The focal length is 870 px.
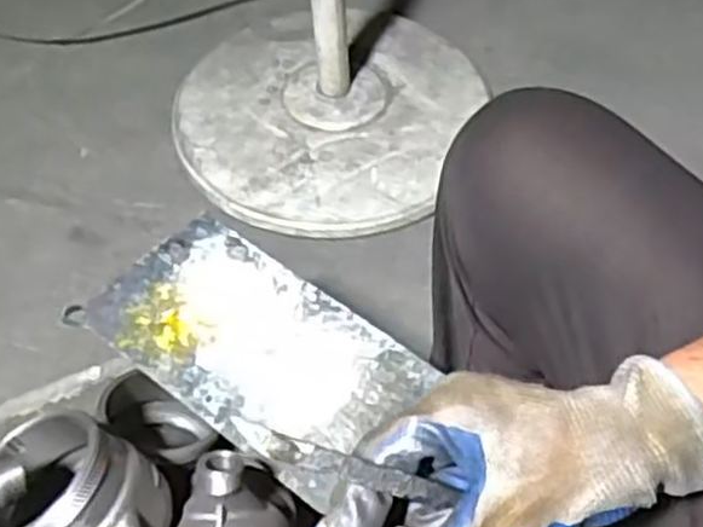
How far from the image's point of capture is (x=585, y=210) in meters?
0.435

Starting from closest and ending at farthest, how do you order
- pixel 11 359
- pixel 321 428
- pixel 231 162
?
1. pixel 321 428
2. pixel 11 359
3. pixel 231 162

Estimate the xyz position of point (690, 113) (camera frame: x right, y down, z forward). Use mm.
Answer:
(456, -203, 1122)

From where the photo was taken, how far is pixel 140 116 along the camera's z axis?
44.23 inches

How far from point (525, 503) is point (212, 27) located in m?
1.015

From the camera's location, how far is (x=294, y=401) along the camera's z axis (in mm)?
575

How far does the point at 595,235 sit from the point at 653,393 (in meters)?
0.118

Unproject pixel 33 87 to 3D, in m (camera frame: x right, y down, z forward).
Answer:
(-0.390, -0.221, 1.144)

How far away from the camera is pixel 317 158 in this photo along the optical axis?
1.023 meters

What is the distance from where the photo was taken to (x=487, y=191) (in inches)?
18.03

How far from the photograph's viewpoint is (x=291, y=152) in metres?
1.031

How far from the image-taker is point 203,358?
1.963 feet

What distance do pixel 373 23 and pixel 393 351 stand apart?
711 mm

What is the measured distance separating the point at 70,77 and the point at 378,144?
0.419m

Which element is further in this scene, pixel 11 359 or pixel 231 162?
pixel 231 162

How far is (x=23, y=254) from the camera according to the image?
3.266 feet

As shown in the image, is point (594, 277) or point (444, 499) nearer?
point (444, 499)

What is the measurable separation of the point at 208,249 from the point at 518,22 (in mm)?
819

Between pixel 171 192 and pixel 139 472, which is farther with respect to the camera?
pixel 171 192

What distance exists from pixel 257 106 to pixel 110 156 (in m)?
0.180

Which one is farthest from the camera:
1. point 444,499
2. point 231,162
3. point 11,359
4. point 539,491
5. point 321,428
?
point 231,162

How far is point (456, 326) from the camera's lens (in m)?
0.616

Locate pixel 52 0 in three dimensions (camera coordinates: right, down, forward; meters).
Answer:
(-0.403, -0.361, 1.251)
